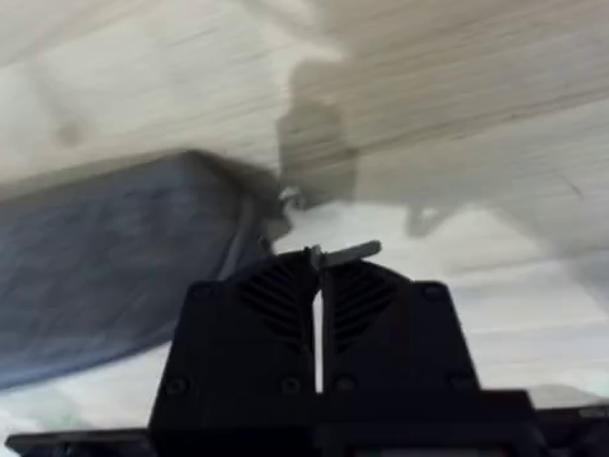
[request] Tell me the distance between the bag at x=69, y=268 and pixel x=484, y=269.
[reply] 216 mm
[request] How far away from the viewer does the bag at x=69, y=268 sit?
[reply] 226 mm
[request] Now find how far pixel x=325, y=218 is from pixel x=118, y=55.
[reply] 126 mm
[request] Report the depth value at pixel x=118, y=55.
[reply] 205 mm
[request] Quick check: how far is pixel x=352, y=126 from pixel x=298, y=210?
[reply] 58 mm
